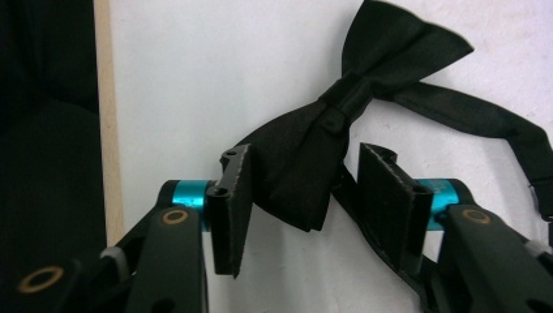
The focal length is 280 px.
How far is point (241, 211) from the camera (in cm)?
7.8
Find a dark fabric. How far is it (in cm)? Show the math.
Location: (398, 48)
Opposite edges: (262, 206), (419, 20)
Size in the image = √((419 − 262)² + (206 − 20)²) = 243 px
Actual size ≈ 7.9 cm
Depth = focal length × actual size ÷ size in the image = 280 × 7.9 ÷ 243 = 9.1 cm
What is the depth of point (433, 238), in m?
0.098
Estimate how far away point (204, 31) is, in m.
0.126
